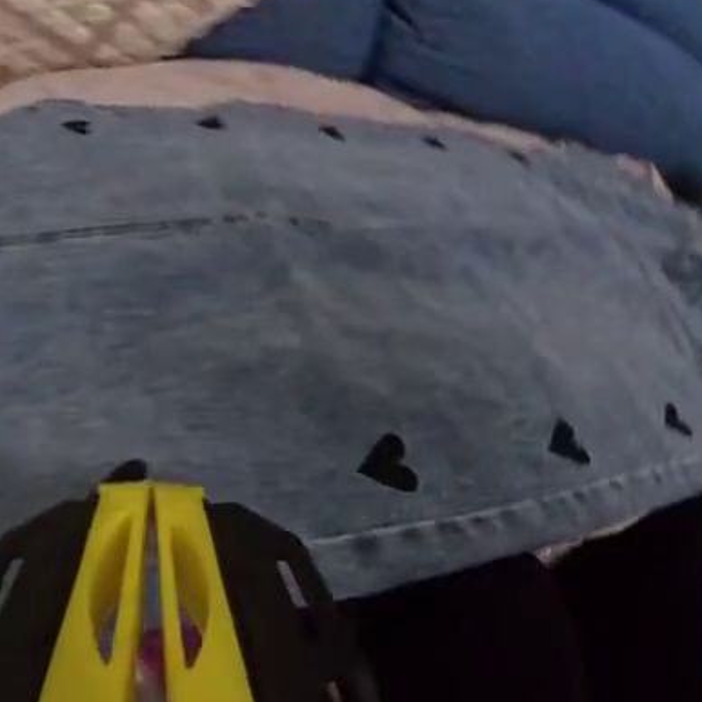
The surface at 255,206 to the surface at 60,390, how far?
It comes to 0.73 m.
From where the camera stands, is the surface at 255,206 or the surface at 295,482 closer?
The surface at 295,482 is closer to the camera.
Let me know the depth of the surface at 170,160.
Estimated at 1.41 m.
